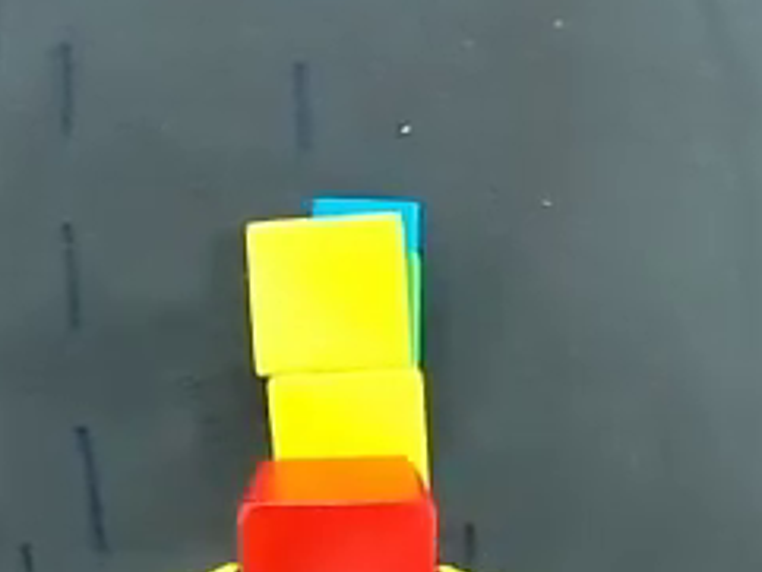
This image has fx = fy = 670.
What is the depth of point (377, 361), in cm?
12.8
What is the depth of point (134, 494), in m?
0.220
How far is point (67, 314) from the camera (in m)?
0.217
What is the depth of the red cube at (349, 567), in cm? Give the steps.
True span ≈ 3.1 cm
Endpoints: (238, 567), (437, 567)
Apparent span = 437 - 238 = 199 px
Distance = focal length × true span / apparent span = 670 × 3.1 / 199 = 10.4 cm
